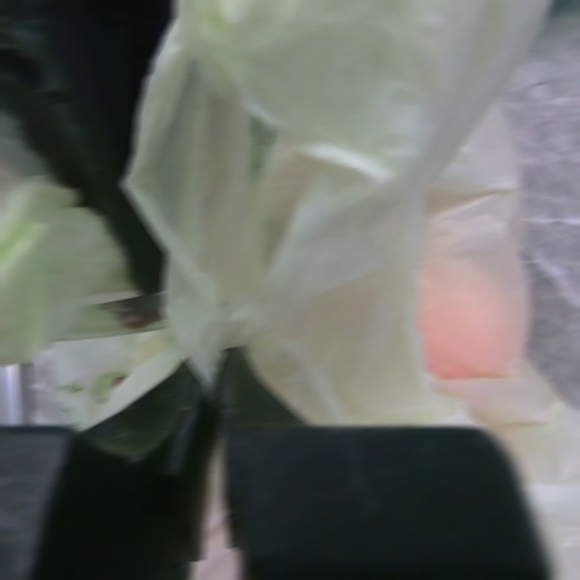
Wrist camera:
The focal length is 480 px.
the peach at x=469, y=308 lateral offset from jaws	114 mm right
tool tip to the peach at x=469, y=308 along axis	53 mm
